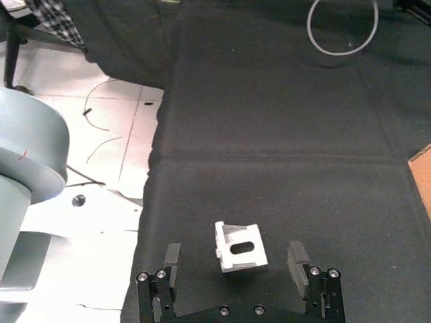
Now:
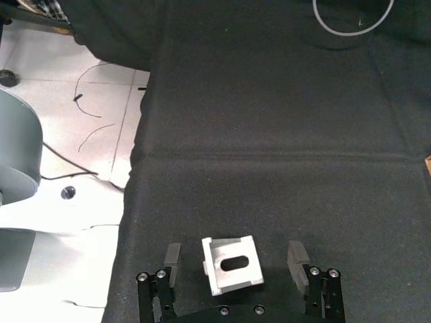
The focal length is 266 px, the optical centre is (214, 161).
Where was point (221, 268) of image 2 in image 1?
[231, 252]
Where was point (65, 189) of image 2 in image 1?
[76, 197]
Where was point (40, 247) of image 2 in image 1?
[55, 250]
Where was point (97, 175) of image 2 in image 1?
[104, 185]
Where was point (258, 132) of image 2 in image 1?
[261, 138]
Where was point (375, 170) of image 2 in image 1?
[364, 170]
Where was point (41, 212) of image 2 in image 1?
[52, 219]
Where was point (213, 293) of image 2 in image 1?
[226, 267]
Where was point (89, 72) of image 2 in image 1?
[99, 88]
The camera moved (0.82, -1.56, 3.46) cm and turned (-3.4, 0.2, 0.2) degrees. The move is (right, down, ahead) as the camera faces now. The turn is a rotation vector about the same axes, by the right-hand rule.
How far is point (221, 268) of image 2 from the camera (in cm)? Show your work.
In image 1: (231, 252)
Lens distortion: small
Corrected for the turn = (231, 252) rotated by (3.4, -0.2, -0.2) degrees = (230, 235)
Disparity in y = 235 - 268 = -33 px
Pixels from centre = 235 - 161 = 74 px
Depth = (focal length * move down - pixels from centre * move ahead) / disparity = (266 * (-1.56) - 74 * 3.46) / (-33) = (-414.96 - 256.04) / (-33) = -671 / (-33) = 20.3 cm
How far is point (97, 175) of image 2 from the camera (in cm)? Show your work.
In image 1: (104, 185)
Lens distortion: small
Corrected for the turn = (104, 185) rotated by (3.4, -0.2, -0.2) degrees = (103, 170)
Disparity in x = 103 - 97 = 6 px, too small to triangulate
Estimated depth: about 91.7 cm
